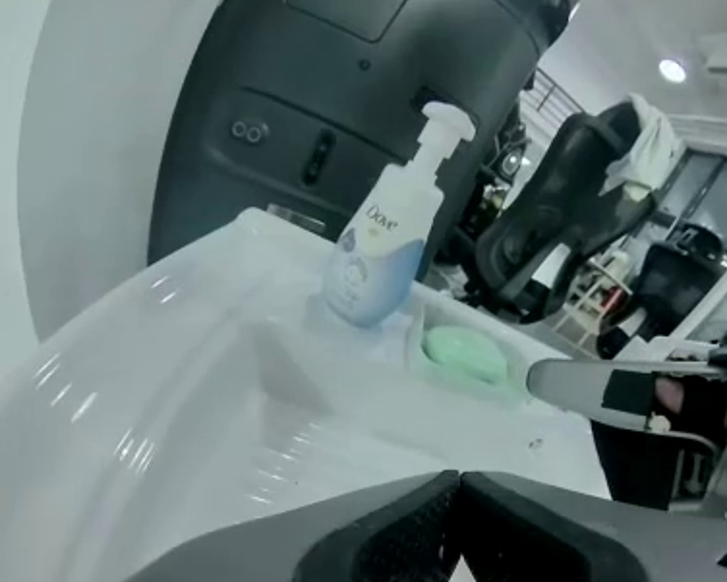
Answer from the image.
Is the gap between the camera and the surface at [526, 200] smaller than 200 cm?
yes
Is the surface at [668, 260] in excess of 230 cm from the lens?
no
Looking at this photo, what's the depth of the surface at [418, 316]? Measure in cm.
27.0 cm
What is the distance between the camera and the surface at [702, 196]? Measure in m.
2.947 m
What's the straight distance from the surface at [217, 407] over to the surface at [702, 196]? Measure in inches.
269.1 in
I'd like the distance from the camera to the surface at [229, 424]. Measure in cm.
16.9 cm
